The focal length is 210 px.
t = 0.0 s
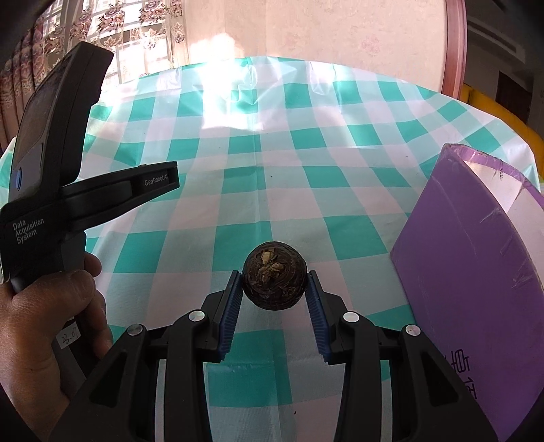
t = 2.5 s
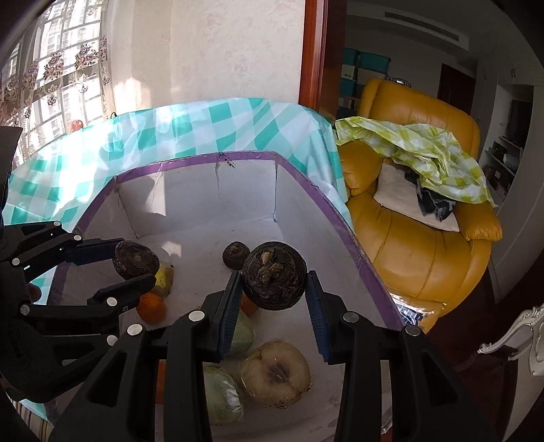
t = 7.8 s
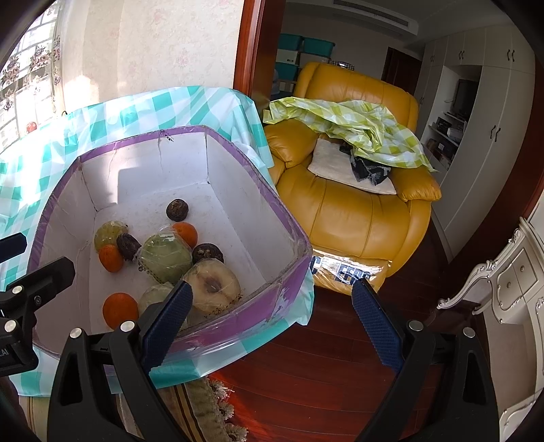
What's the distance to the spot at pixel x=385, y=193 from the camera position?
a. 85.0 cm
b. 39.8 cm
a.
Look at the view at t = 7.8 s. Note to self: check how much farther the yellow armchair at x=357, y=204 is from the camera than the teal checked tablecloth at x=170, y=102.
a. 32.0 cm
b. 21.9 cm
a.
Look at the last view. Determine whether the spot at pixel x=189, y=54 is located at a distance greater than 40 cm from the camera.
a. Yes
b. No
a.
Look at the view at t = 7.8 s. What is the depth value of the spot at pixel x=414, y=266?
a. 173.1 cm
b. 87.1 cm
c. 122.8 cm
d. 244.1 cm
c.
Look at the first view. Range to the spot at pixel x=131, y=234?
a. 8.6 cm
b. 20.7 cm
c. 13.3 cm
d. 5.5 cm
b.
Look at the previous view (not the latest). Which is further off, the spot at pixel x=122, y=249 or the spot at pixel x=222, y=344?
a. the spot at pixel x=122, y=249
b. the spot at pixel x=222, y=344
a.
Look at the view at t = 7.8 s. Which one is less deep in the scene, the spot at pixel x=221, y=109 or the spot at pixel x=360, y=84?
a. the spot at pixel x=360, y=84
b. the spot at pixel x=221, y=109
b.
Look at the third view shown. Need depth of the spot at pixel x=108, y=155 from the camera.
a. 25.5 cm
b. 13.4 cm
a.
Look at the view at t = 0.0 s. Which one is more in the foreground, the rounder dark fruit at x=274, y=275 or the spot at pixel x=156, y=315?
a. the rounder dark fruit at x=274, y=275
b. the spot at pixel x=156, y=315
a.
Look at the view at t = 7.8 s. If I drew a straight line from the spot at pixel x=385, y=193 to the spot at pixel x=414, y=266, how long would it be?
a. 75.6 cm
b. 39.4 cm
a.
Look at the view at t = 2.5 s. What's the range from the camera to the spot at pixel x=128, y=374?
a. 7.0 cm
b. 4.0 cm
b.
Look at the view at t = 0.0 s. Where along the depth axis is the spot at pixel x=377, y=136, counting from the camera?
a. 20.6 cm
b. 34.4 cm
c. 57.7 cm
b.
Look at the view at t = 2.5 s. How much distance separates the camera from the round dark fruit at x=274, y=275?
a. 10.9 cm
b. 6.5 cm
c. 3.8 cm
a.
